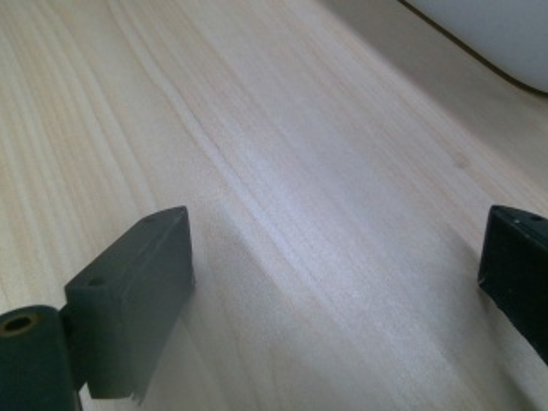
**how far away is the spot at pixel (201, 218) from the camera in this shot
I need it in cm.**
About 11.4 centimetres

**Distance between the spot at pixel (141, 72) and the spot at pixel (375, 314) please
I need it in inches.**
About 4.8 inches

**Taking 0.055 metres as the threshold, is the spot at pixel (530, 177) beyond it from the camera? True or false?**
True

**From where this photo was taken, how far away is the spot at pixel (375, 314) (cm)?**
About 9.5 centimetres

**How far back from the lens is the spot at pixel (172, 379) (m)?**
About 0.093 metres

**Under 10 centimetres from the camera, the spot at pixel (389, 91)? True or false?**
False

